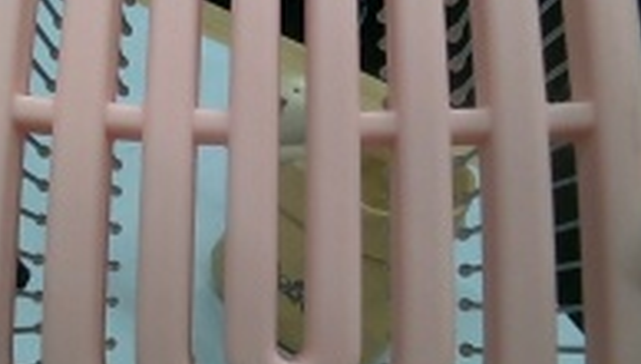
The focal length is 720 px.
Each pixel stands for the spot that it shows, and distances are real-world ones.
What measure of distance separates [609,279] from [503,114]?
1.8 centimetres

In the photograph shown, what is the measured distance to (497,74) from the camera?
0.073 metres

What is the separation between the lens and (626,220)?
72 mm

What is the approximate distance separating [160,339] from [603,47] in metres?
0.052

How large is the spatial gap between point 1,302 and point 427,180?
0.045 m

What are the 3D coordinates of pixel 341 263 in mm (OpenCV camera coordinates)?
(2, 8, 71)

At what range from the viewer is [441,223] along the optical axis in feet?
0.236

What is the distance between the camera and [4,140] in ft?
0.221

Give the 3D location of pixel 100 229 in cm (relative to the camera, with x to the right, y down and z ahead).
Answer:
(-2.2, 0.5, 7.1)

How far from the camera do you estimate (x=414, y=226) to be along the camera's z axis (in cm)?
7.2

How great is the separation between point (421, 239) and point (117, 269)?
0.232m

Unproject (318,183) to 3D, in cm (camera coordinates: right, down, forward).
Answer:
(0.0, 0.0, 7.1)

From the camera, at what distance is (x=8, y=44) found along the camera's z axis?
0.068m

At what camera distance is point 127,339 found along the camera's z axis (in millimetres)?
263

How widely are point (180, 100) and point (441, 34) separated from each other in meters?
0.027

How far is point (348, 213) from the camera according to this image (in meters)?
0.071

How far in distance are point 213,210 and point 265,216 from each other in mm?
270

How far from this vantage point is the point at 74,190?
0.070 m
